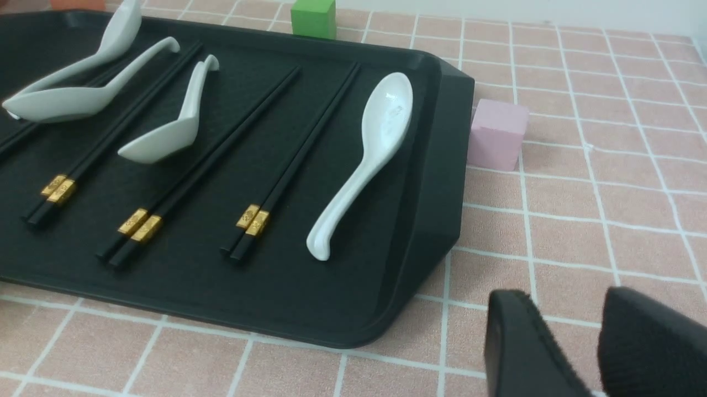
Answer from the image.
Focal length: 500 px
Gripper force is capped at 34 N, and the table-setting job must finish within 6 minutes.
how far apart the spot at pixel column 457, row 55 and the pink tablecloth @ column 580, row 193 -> Around 21.5 centimetres.
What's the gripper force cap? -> The gripper force is capped at 34 N.
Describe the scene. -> A black tray holds white spoons and black chopsticks with gold bands. It sits on a pinkish surface with a white grid pattern, with a green block and a pink block nearby. Dark gripper fingers reach in at the lower right.
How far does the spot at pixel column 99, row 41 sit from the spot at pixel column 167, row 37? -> About 6.3 centimetres, straight-line.
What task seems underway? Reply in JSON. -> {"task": "arranging or sorting utensils on a tray"}
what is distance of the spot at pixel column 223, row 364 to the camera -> The spot at pixel column 223, row 364 sits about 26.0 centimetres away.
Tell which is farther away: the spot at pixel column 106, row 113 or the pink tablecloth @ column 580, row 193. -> The spot at pixel column 106, row 113 is farther.
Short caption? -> White spoons and black chopsticks on a tray
